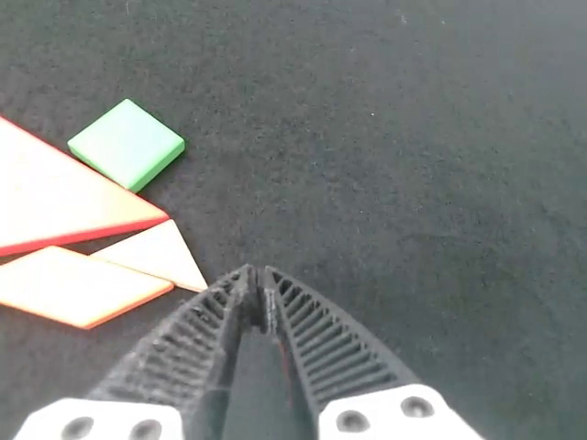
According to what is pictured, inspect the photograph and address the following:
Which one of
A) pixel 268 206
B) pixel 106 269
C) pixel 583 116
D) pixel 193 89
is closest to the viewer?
pixel 106 269

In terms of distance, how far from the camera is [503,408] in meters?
0.161

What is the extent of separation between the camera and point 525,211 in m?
0.199

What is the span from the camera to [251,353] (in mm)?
157

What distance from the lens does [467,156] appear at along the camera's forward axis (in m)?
0.208

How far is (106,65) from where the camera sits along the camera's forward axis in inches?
7.95

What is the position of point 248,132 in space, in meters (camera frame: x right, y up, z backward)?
(-0.019, 0.038, -0.197)

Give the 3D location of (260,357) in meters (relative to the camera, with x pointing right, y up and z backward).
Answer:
(-0.010, -0.054, -0.157)

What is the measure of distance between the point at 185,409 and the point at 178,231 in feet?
0.315

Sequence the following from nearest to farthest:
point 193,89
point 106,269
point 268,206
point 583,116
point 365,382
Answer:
point 365,382
point 106,269
point 268,206
point 193,89
point 583,116

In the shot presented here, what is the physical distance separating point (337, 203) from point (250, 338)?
0.070m

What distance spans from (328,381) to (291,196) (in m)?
0.110

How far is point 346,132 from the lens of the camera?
0.204 metres

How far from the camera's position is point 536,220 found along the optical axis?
19.8cm

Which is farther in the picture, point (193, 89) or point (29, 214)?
point (193, 89)

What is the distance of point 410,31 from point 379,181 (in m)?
0.102

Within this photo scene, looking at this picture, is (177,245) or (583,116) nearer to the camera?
(177,245)

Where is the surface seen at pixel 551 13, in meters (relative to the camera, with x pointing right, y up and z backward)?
(0.167, 0.127, -0.263)

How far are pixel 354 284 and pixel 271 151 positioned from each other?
7.2 centimetres

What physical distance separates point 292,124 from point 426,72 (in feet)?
0.275

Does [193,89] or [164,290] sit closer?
[164,290]

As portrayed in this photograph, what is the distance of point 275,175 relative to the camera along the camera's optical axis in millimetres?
189

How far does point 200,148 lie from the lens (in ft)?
0.624
